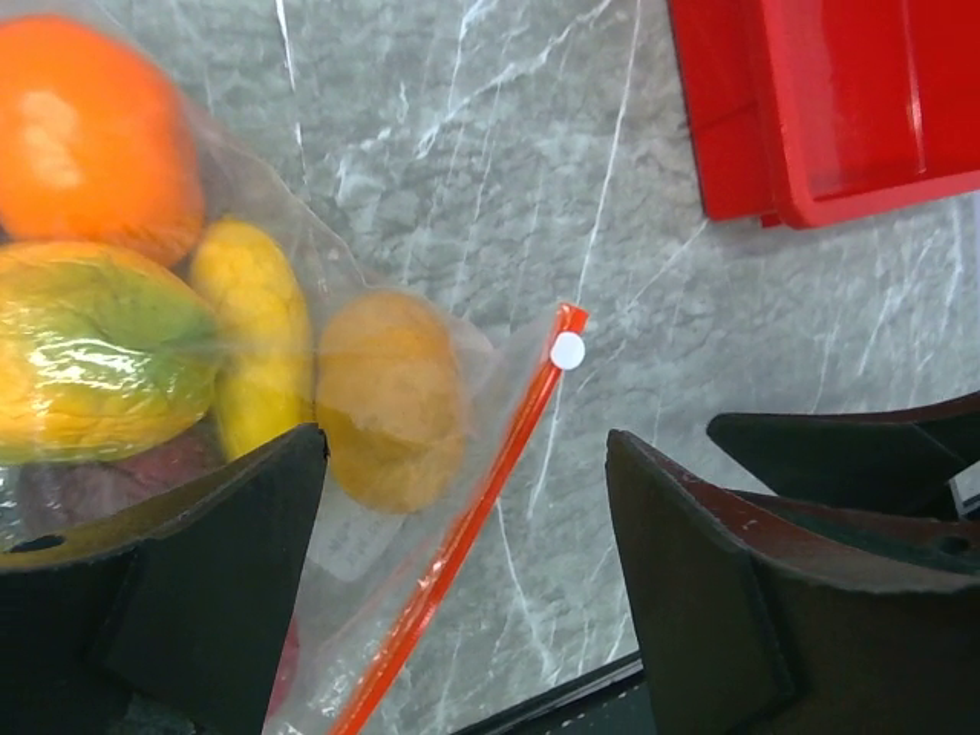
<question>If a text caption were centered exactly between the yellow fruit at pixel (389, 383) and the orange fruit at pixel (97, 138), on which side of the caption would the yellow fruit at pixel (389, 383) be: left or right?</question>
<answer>right</answer>
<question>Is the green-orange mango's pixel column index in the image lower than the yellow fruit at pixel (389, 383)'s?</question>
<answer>yes</answer>
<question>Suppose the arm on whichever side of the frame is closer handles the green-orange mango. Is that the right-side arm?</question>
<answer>no</answer>
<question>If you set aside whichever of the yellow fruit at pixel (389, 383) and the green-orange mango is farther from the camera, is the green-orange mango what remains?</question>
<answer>yes</answer>
